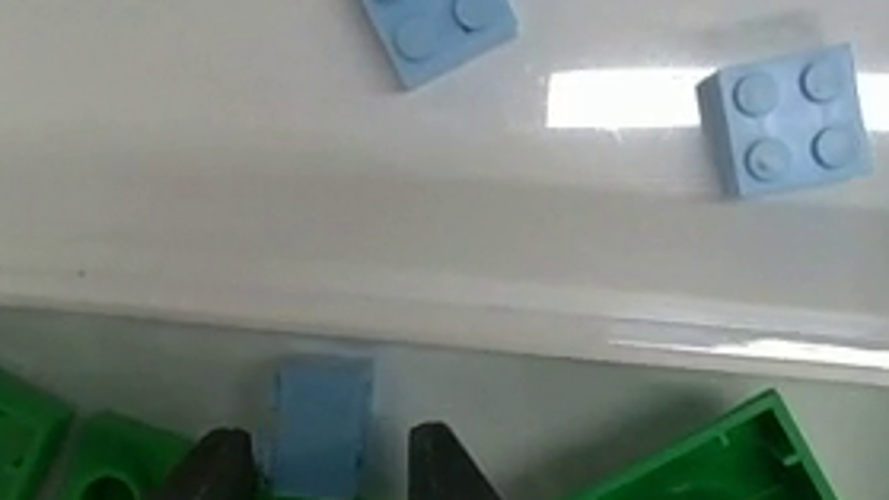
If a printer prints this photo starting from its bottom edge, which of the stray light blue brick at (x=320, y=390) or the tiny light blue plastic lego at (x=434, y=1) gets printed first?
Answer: the stray light blue brick
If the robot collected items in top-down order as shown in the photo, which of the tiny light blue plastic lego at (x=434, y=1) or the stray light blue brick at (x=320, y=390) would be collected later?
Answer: the stray light blue brick
